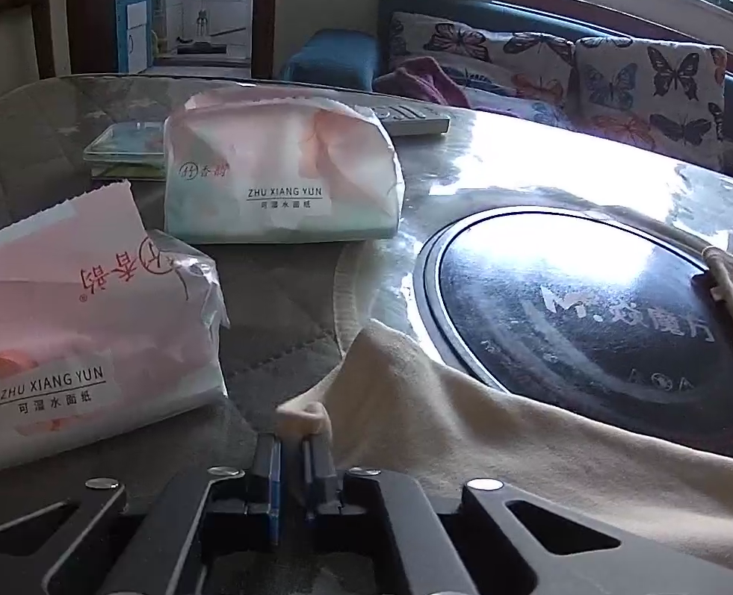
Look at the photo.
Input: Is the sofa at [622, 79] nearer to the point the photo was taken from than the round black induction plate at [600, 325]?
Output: no
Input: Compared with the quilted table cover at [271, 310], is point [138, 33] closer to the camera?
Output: no
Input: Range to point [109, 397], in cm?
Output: The distance from the camera to point [109, 397] is 15.7 cm.
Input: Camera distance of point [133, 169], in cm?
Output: In camera coordinates, point [133, 169] has a depth of 33.3 cm.
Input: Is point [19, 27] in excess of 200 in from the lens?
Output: no
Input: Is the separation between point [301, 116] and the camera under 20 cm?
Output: no
